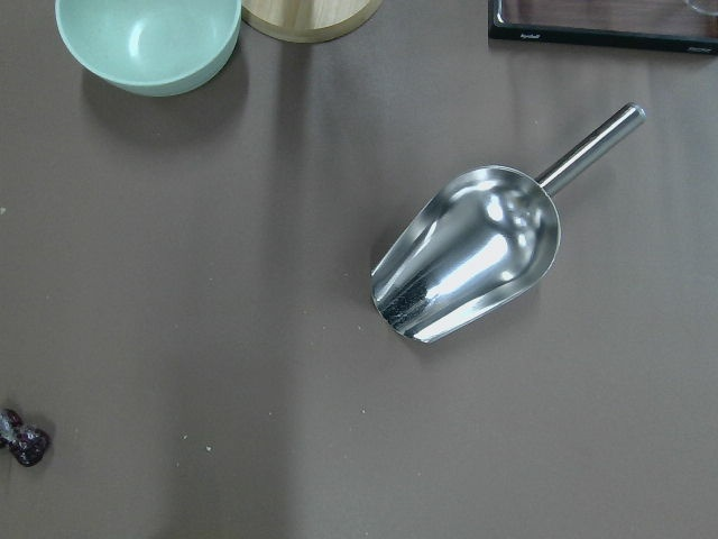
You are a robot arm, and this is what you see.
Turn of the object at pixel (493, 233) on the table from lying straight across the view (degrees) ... 44°
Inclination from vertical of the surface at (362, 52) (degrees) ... 90°
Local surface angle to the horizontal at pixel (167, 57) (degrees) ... 2°
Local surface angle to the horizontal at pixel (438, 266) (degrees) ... 9°
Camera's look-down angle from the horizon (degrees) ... 81°
